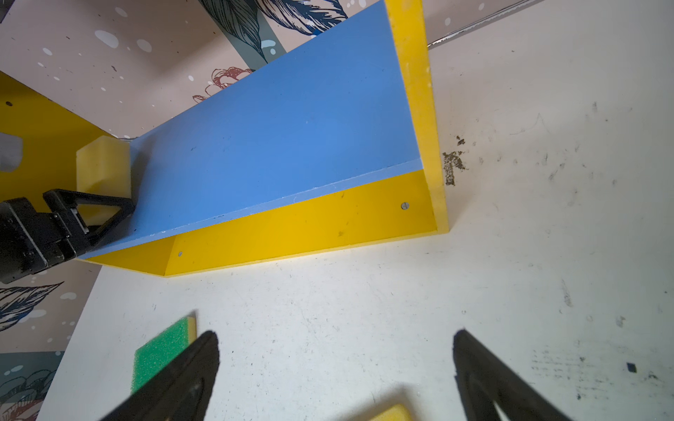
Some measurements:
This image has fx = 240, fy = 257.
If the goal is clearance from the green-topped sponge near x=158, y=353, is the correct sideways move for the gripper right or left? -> right
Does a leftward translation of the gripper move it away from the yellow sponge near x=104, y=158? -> No.
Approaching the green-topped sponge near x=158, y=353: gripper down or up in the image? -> down
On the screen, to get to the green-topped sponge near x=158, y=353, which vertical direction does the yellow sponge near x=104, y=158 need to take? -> down
